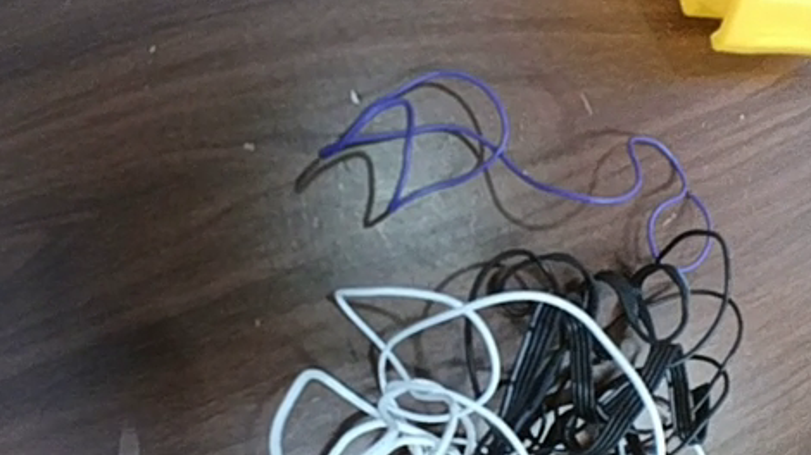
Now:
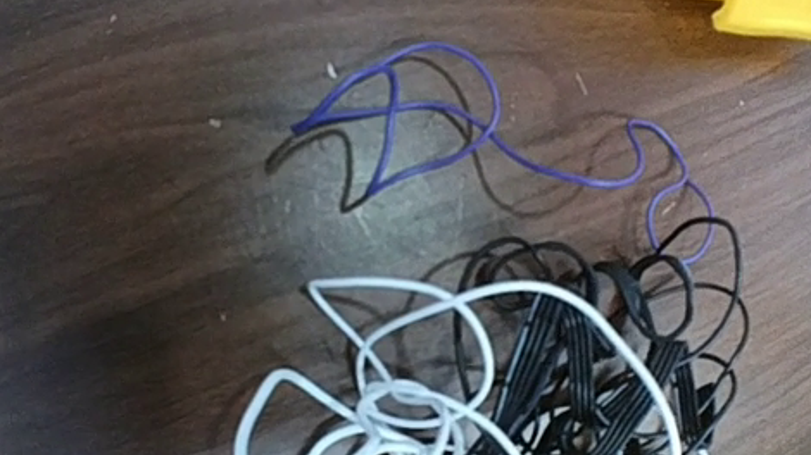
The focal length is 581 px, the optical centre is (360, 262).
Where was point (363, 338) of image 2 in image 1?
[384, 341]
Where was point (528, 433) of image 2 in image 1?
[536, 429]
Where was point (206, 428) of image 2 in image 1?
[241, 423]
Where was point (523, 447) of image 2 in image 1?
[531, 441]
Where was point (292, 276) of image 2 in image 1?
[320, 285]
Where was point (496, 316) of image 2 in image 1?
[506, 321]
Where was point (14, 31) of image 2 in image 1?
[60, 61]
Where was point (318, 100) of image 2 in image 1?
[343, 125]
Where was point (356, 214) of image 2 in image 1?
[378, 229]
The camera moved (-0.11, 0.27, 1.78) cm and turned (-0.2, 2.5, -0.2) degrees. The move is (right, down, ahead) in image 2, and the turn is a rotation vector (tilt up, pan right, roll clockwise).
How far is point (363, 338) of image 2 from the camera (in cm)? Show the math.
In image 1: (384, 341)
Lens distortion: small
Without the rotation = (384, 341) rotated by (0.2, -2.5, 0.2) degrees = (358, 339)
Disparity in x = 358 - 363 = -5 px, too small to triangulate
Depth by eye ≈ 17.1 cm
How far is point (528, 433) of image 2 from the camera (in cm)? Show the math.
In image 1: (536, 429)
Lens distortion: too large to triangulate
Depth by eye ≈ 16.6 cm
